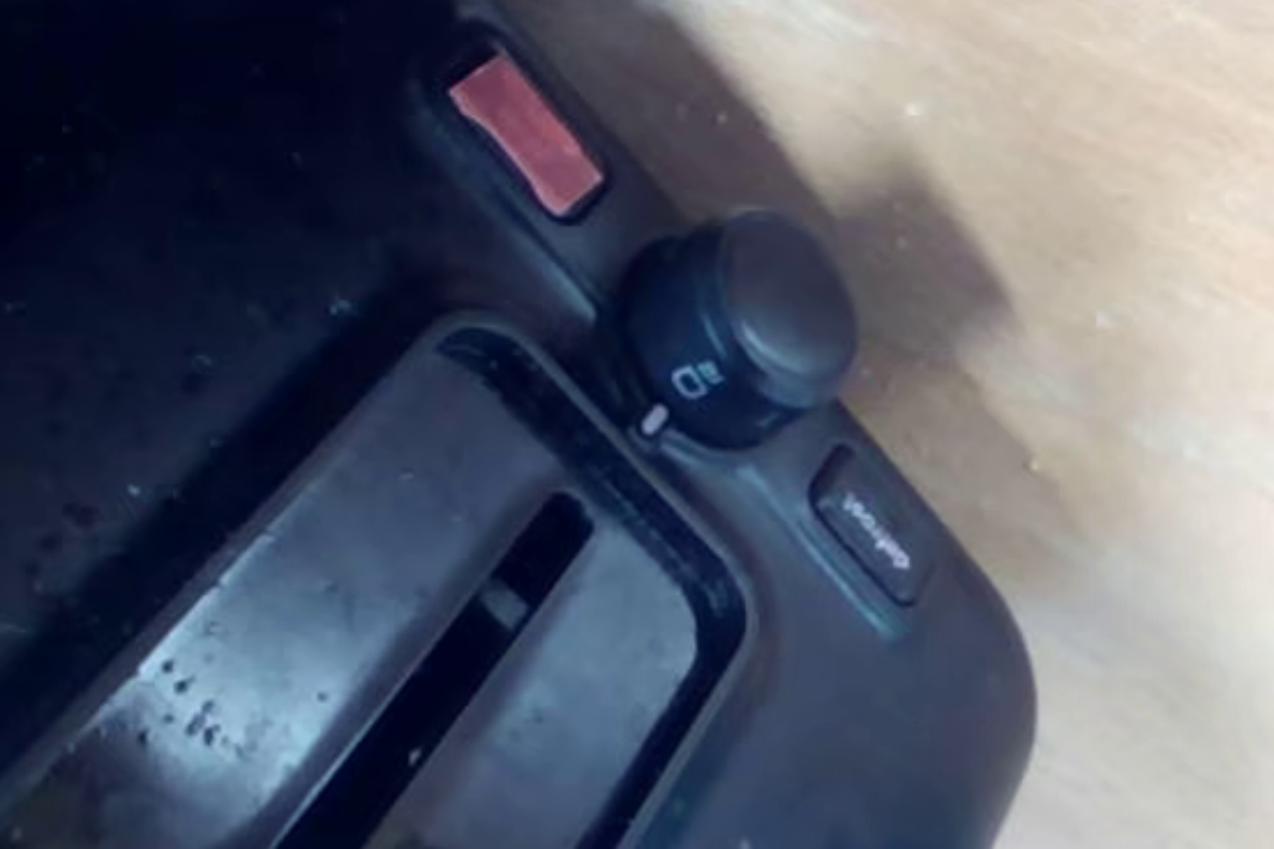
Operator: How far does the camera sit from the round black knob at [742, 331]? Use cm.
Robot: approx. 27.6 cm
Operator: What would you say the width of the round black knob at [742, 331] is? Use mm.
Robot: approx. 38 mm
